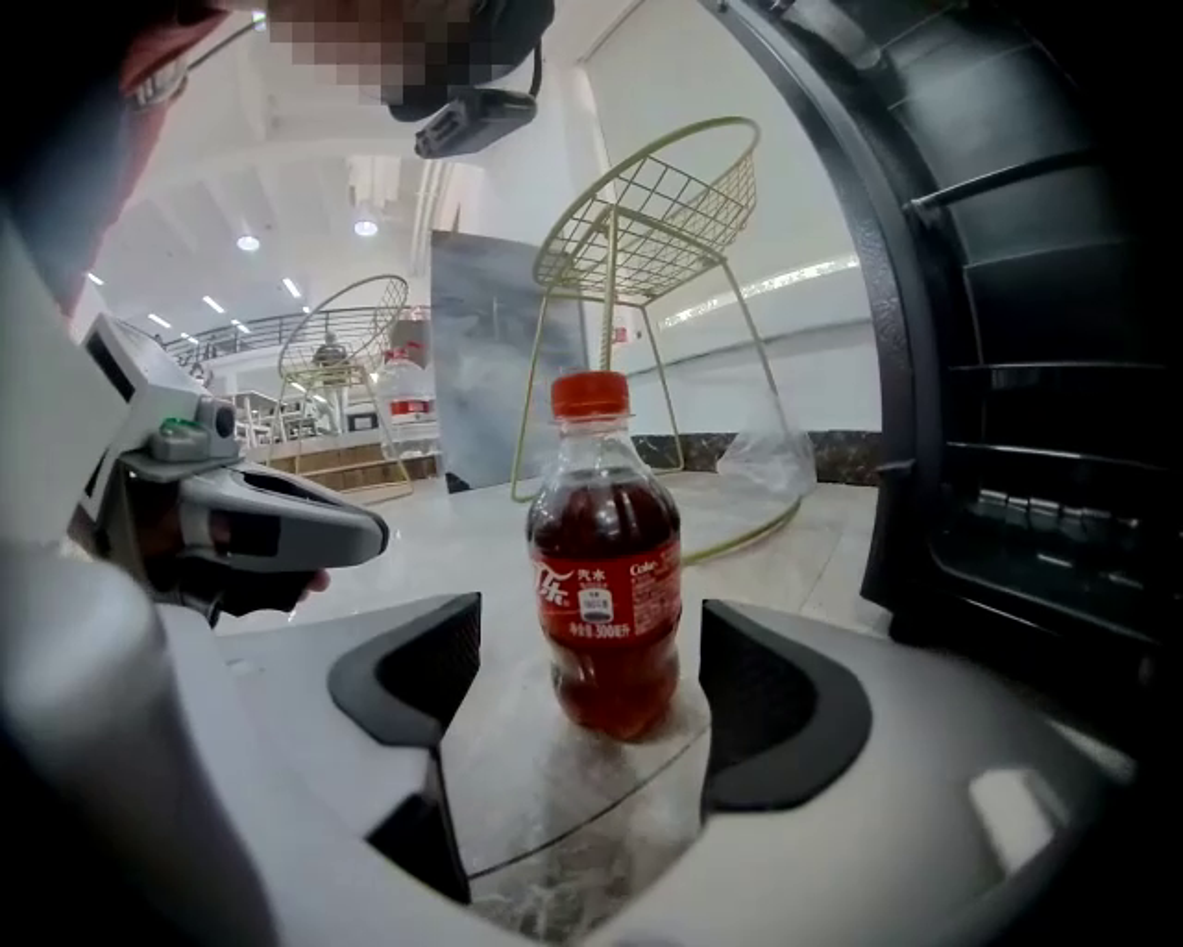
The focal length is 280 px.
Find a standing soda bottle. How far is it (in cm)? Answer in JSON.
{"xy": [601, 535], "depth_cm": 8.1}
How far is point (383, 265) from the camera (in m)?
3.41
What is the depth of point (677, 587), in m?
0.09
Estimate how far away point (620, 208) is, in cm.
28.0
